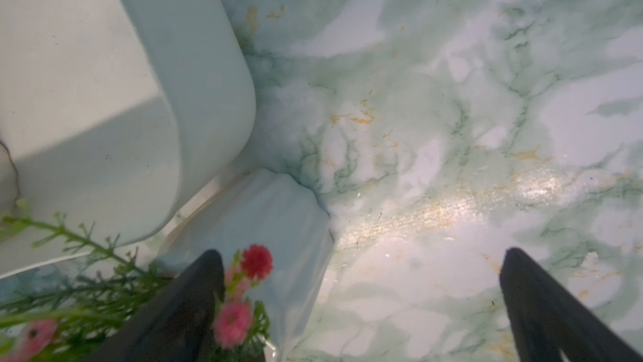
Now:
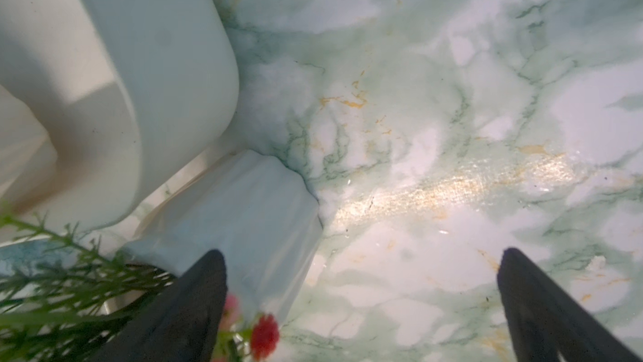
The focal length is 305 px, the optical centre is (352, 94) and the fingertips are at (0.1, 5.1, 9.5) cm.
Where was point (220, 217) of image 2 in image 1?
[244, 230]
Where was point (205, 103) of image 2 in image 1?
[230, 123]
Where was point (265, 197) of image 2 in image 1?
[281, 213]
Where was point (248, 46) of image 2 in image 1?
[264, 71]
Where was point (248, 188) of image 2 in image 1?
[267, 203]
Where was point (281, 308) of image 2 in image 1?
[300, 319]
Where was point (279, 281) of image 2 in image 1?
[299, 292]
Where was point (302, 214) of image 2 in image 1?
[315, 229]
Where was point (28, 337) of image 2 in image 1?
[83, 338]
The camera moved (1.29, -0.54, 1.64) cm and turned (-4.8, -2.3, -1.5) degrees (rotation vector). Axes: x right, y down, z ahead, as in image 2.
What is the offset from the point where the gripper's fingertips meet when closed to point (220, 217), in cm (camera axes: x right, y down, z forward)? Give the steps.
Match in image 1: (244, 230)
Lens distortion: small
With the camera's turn undone = (244, 230) rotated by (4.8, 2.3, 1.5) degrees = (258, 196)
Shift in x = 258 - 220 = 38 px
Pixels from centre = 258 - 352 = -94 px
Depth = (focal length * move right - pixels from centre * move ahead) / shift = (305 * 1.29 - (-94) * 1.64) / 38 = (393.45 - (-154.16)) / 38 = 547.61 / 38 = 14.4 cm
Right of the camera ~ -6.3 cm
Down from the camera ~ 5.5 cm
Offset = (right, down, depth) - fingertips = (-6.3, 5.5, 14.4) - (0.1, 5.1, 9.5) = (-6.4, 0.4, 4.9) cm
Between the fingers? no
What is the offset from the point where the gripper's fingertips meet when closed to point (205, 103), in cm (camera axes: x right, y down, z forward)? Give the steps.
Match in image 1: (230, 123)
Lens distortion: small
With the camera's turn undone = (230, 123) rotated by (4.8, 2.3, 1.5) degrees = (244, 94)
Shift in x = 244 - 205 = 39 px
Pixels from centre = 244 - 352 = -108 px
Depth = (focal length * move right - pixels from centre * move ahead) / shift = (305 * 1.29 - (-108) * 1.64) / 39 = (393.45 - (-177.12)) / 39 = 570.57 / 39 = 14.6 cm
Right of the camera = (x - centre x) * depth / focal length = (205 - 352) * 14.6 / 305 = -7.0 cm
Down from the camera = (y - centre y) * depth / focal length = (103 - 94) * 14.6 / 305 = 0.4 cm
Offset = (right, down, depth) - fingertips = (-7.0, 0.4, 14.6) - (0.1, 5.1, 9.5) = (-7.1, -4.7, 5.1) cm
Between the fingers? no
